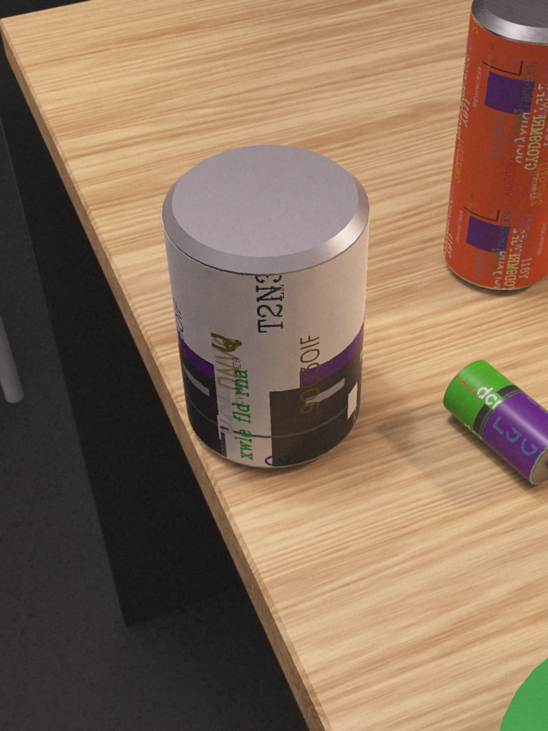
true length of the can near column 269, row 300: 126 millimeters.
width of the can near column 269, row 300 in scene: 71 millimeters.
